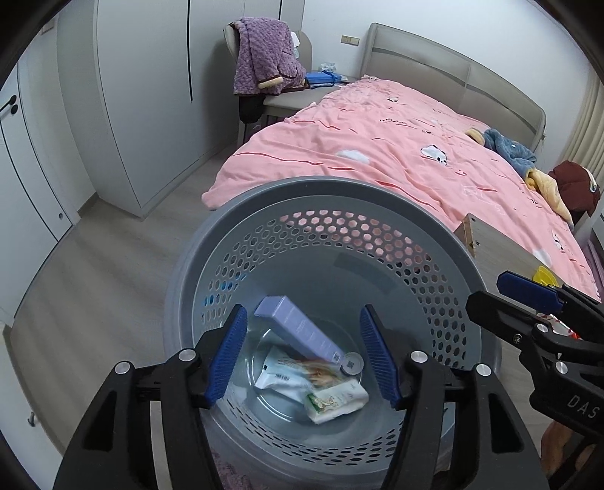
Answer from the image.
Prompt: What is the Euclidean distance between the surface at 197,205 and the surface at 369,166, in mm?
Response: Roughly 952 mm.

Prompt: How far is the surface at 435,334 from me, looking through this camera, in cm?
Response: 21.5 cm.

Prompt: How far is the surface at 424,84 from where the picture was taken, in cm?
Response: I'd estimate 135.8 cm.

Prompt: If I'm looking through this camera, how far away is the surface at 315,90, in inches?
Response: Somewhere near 44.9 in.

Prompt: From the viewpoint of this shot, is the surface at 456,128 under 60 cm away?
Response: nope

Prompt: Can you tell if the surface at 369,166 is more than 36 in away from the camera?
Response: nope

